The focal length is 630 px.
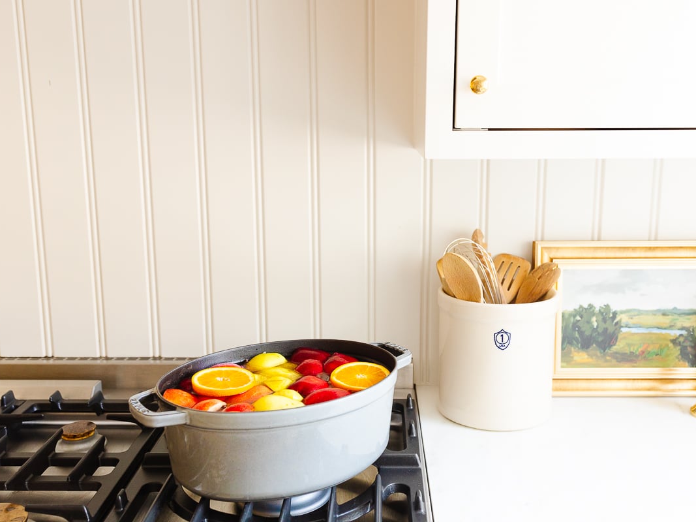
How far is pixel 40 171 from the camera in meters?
1.11

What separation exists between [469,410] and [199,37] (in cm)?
75

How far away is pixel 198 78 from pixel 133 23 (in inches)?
5.4

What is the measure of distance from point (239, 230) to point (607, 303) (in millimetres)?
660

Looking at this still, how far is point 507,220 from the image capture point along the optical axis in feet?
3.57

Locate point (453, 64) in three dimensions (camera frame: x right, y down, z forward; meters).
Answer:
(0.13, -0.24, 0.78)

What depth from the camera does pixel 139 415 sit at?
0.69 metres

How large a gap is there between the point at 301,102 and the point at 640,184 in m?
0.60

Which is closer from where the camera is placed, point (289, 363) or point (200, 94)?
point (289, 363)

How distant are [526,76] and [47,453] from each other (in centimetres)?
82

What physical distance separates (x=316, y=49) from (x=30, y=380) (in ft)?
2.55

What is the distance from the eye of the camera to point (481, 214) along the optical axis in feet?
3.57

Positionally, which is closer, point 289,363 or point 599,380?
point 289,363

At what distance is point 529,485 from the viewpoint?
81cm

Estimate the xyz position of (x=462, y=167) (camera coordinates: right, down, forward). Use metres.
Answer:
(0.20, -0.16, 1.07)

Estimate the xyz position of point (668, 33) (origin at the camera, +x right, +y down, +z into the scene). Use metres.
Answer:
(0.40, -0.28, 0.77)

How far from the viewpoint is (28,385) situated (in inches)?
43.7

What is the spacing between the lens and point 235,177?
3.58 feet

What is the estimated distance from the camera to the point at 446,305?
976 millimetres

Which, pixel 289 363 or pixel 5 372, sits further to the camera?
pixel 5 372

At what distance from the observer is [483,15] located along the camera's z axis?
2.50 ft
